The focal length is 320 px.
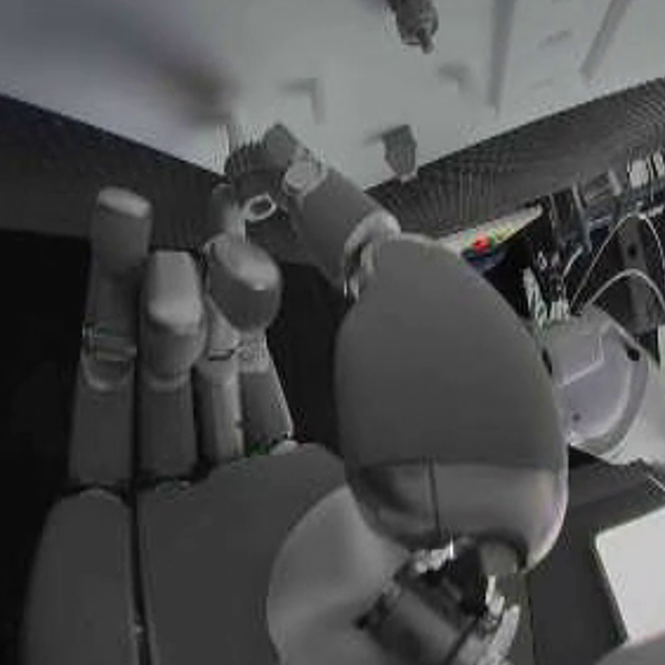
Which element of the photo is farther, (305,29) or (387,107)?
(387,107)

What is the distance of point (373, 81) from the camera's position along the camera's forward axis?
12.4 centimetres

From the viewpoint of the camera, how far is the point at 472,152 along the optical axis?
0.805 ft

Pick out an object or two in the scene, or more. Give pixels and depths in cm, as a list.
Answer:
- peg [413, 5]: 7.5 cm

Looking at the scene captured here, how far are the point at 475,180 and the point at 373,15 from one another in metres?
0.28

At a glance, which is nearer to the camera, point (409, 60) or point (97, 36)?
point (97, 36)

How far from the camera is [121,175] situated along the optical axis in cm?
13.8

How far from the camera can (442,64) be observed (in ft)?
0.40

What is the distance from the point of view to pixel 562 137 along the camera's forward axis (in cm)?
25.3

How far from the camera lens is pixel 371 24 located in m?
0.09

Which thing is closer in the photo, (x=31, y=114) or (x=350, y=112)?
(x=31, y=114)

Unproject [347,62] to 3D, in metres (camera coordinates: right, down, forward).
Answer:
(0.008, -0.086, 0.108)

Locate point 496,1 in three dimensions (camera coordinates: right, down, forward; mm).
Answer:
(67, -97, 85)

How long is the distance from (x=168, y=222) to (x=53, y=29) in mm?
175

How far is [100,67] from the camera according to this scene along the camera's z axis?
70 mm

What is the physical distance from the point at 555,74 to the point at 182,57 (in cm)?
19.8

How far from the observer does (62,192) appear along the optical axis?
0.418ft

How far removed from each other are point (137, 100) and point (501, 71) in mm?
173
